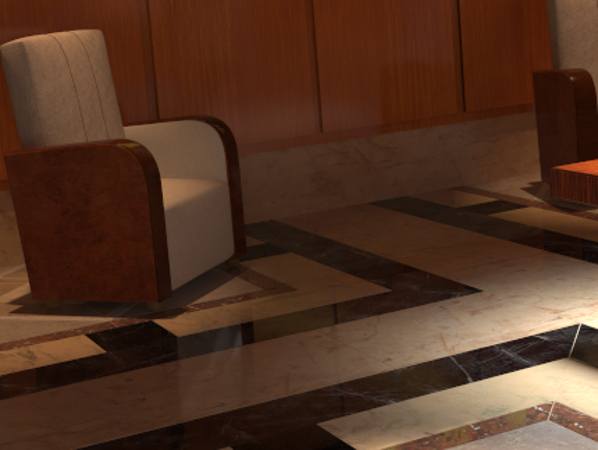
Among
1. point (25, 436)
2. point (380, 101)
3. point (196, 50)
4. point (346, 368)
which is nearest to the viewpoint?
point (25, 436)

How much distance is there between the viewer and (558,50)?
573 centimetres

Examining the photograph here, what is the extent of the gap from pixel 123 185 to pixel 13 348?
0.65 m

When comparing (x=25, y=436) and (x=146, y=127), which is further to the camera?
(x=146, y=127)

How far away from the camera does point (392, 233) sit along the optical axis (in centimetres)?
522

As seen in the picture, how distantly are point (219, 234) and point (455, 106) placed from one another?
6.12 feet

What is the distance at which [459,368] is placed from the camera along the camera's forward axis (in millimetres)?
3453

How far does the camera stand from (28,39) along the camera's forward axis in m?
4.37

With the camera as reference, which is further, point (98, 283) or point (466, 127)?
point (466, 127)

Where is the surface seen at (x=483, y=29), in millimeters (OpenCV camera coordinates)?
(912, -963, 6040)

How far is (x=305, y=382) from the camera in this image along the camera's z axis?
11.3ft

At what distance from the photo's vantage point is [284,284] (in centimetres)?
452

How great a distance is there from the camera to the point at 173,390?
3.47m

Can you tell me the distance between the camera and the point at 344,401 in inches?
129

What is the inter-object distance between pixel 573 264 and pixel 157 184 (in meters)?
1.53

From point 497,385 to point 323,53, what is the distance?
2.69 metres

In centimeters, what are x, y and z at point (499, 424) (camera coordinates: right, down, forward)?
(49, 48, 303)

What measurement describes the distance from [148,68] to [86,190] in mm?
1208

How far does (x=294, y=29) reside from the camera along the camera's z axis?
5578mm

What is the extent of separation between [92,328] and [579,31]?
9.21ft

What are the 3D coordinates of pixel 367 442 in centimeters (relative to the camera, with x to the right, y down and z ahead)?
(16, 52, 298)

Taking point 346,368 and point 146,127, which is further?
point 146,127

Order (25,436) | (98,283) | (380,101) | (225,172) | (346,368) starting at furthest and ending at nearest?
(380,101), (225,172), (98,283), (346,368), (25,436)
